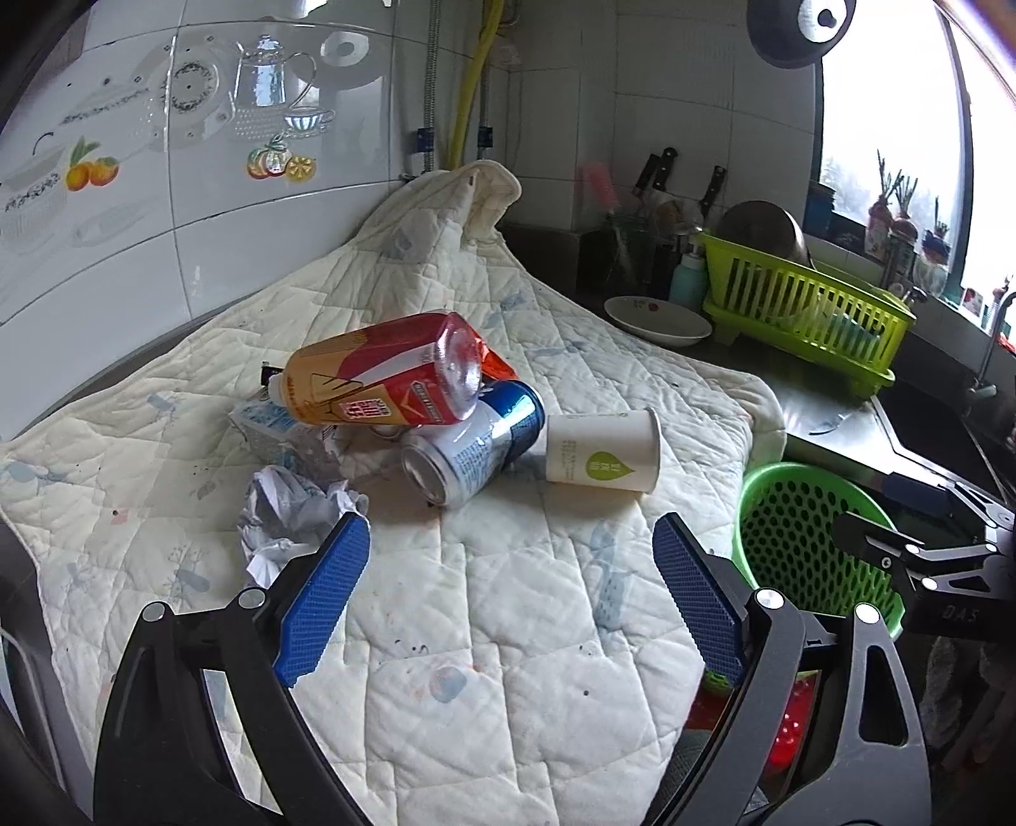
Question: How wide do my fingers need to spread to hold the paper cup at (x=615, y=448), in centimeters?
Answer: Somewhere near 5.4 centimeters.

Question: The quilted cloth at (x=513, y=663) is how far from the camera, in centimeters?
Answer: Maybe 19.0 centimeters.

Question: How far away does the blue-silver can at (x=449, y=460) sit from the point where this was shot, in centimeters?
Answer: Around 25.1 centimeters.

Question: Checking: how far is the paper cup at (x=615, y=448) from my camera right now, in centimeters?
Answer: It's about 27.4 centimeters away.

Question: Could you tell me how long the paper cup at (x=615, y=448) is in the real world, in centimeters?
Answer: It comes to about 8.3 centimeters.

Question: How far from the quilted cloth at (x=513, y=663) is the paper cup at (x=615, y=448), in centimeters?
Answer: roughly 16.2 centimeters

